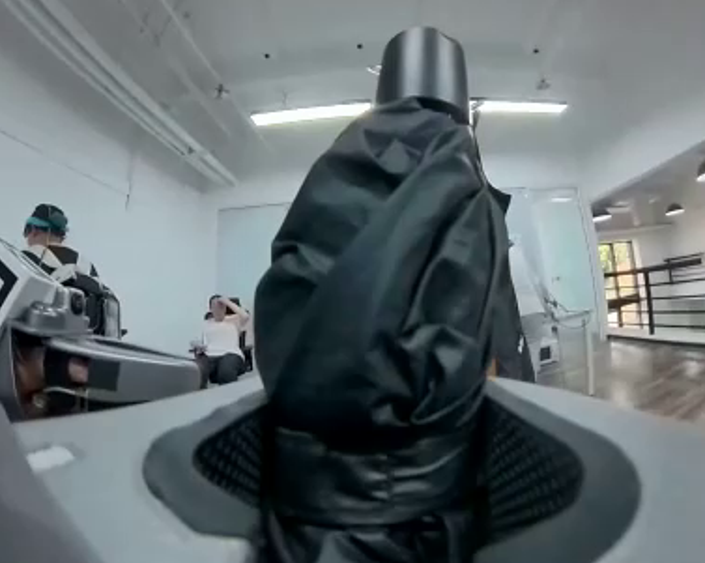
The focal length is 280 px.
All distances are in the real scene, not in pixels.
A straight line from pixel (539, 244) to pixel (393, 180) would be 14.4 ft long.
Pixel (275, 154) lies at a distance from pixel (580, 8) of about 14.2 ft.
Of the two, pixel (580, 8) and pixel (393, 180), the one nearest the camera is pixel (393, 180).
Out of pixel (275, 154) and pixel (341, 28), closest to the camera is pixel (341, 28).
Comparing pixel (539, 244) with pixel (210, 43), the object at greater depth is pixel (539, 244).
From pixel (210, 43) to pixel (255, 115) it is 3.7 ft.
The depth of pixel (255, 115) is 8.3 ft.
